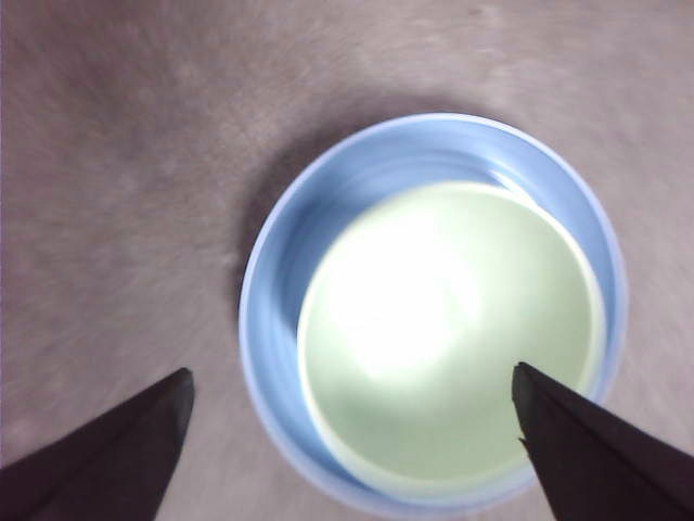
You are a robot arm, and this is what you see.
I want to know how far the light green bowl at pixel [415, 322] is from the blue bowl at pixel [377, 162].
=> 8.8cm.
